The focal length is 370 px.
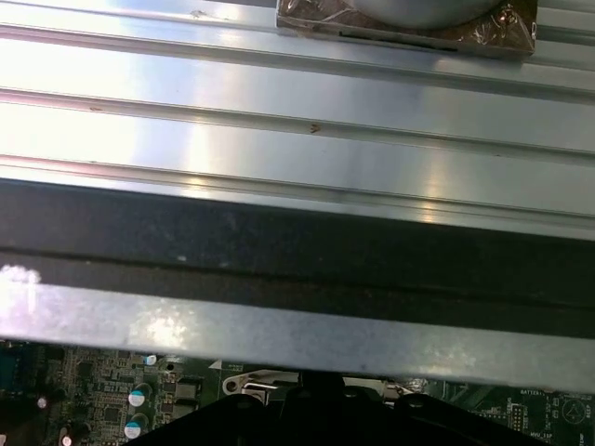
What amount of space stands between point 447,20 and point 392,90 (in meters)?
0.051

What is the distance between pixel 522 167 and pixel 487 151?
0.073 ft

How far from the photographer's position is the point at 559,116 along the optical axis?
22.8 cm

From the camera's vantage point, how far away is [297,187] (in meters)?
0.222

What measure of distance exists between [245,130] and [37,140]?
0.121m

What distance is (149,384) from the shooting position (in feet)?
0.608

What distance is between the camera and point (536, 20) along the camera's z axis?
0.231 meters

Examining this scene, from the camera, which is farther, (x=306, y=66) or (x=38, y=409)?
(x=306, y=66)

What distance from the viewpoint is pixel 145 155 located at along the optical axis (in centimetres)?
21.5

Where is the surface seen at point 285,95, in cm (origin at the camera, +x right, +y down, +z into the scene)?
(-0.6, -8.0, 22.4)

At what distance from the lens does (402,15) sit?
215mm

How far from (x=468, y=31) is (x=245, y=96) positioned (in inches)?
5.59

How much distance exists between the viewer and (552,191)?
22.1 centimetres

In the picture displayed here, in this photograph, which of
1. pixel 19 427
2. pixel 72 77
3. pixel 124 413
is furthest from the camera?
pixel 72 77

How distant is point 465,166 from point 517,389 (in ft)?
0.416

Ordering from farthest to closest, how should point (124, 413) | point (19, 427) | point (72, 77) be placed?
point (72, 77)
point (124, 413)
point (19, 427)

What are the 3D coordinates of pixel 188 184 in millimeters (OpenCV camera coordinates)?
(-63, -25, 217)

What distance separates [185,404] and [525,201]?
0.727ft

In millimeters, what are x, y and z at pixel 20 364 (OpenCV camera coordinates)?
(-136, 68, 181)

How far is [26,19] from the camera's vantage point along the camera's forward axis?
21.8 centimetres

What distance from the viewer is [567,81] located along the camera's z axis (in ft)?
0.753

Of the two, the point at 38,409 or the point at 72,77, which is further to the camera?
the point at 72,77

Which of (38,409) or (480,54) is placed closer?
(38,409)
